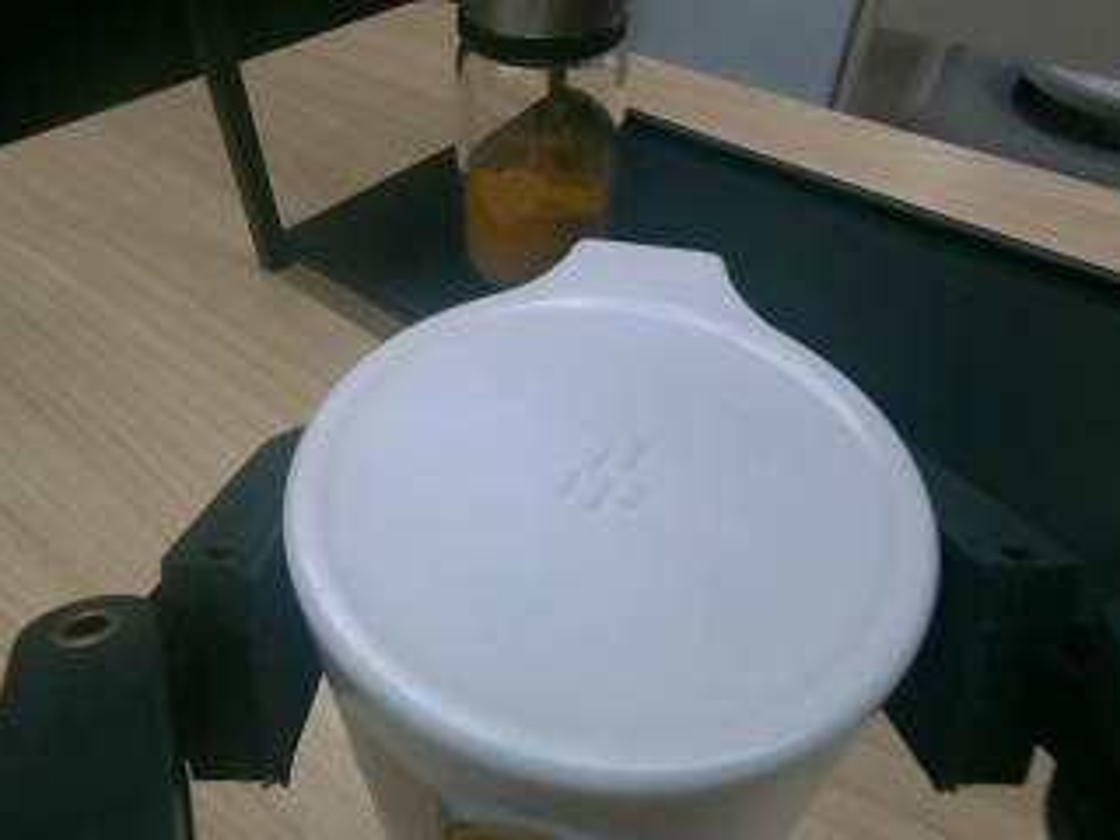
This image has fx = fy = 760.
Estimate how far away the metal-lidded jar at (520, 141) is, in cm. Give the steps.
Physical span ~ 5.4 cm
Edge pixels: (460, 141), (614, 141)
Span in the image = 614 - 460 = 154 px
Distance = focal length * physical span / span in the image = 760 * 5.4 / 154 = 26.6 cm
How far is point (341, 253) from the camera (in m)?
0.337
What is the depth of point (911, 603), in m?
0.066
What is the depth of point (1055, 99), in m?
1.957
